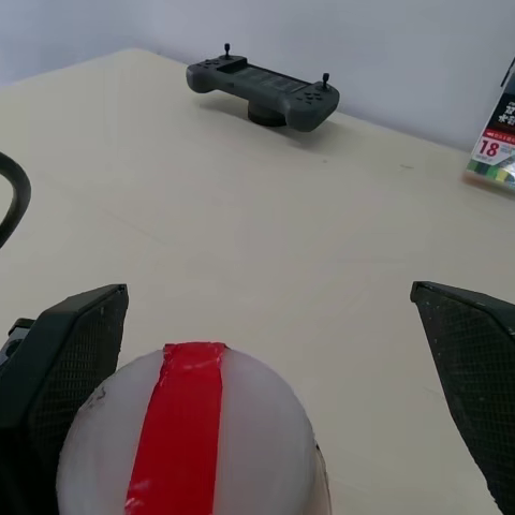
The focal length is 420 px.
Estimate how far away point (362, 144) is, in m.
0.561
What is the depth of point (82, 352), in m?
0.076
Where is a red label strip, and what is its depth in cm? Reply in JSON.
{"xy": [175, 464], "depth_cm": 5.8}
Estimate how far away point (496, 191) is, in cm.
49.3
